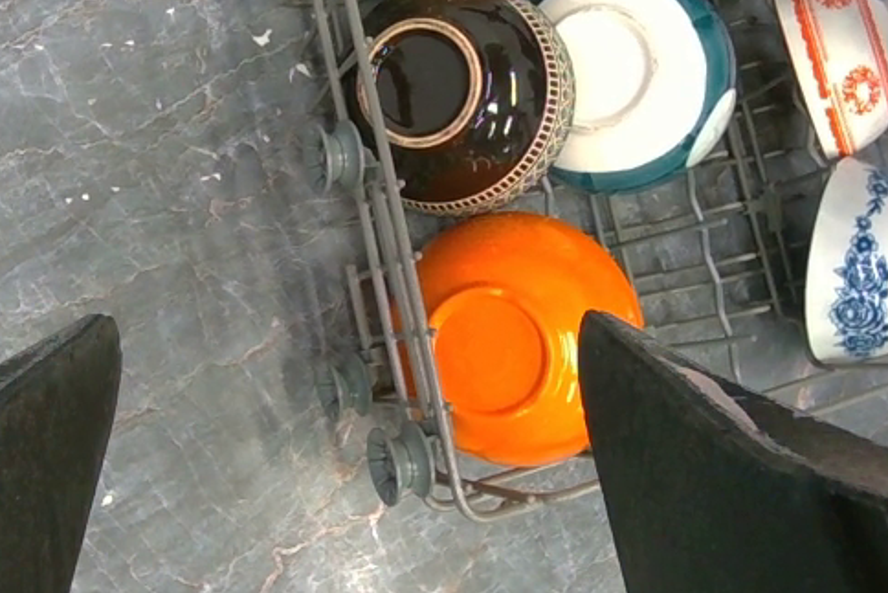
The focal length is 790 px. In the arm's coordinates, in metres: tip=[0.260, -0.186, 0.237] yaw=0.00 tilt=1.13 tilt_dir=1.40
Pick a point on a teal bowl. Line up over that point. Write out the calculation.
Teal bowl: at (648, 147)
Spot straight below the gripper: (183, 378)
Error right in the image ≈ 0.191 m
Error up in the image ≈ 0.100 m
Image right, in the arm's axes = (cos(yaw), sin(yaw)) = (cos(0.00), sin(0.00)) = (1.000, 0.000)
Image up, in the arm's axes = (-sin(yaw), cos(yaw)) = (0.000, 1.000)
Move = error right · image right + error up · image up = 0.191 · (1.000, 0.000) + 0.100 · (0.000, 1.000) = (0.191, 0.100) m
Goal = tip + move = (0.260, -0.186) + (0.191, 0.100) = (0.451, -0.086) m
Length of the move = √(0.191² + 0.100²) = 0.216 m
Lined up already (within 0.02 m)? 0.216 ≥ 0.02, so no
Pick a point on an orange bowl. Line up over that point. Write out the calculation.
Orange bowl: at (518, 274)
Spot straight below the gripper: (183, 378)
Error right in the image ≈ 0.121 m
Error up in the image ≈ 0.039 m
Image right, in the arm's axes = (cos(yaw), sin(yaw)) = (cos(0.00), sin(0.00)) = (1.000, 0.000)
Image up, in the arm's axes = (-sin(yaw), cos(yaw)) = (0.000, 1.000)
Move = error right · image right + error up · image up = 0.121 · (1.000, 0.000) + 0.039 · (0.000, 1.000) = (0.121, 0.039) m
Goal = tip + move = (0.260, -0.186) + (0.121, 0.039) = (0.381, -0.147) m
Length of the move = √(0.121² + 0.039²) = 0.127 m
Lined up already (within 0.02 m)? 0.127 ≥ 0.02, so no
